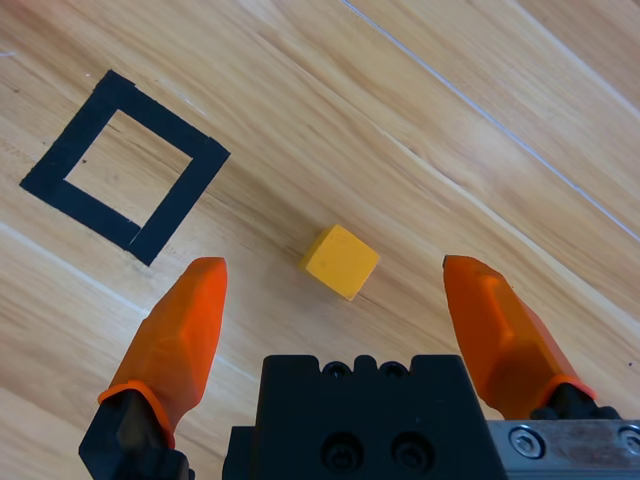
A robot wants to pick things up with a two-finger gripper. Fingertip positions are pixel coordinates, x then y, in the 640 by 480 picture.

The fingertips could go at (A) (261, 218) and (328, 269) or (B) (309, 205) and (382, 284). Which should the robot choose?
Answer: B

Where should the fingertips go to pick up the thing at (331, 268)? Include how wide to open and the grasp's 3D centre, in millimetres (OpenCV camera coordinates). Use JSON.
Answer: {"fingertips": [[300, 237], [366, 284]], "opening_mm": 63, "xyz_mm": [11, 10, 296]}

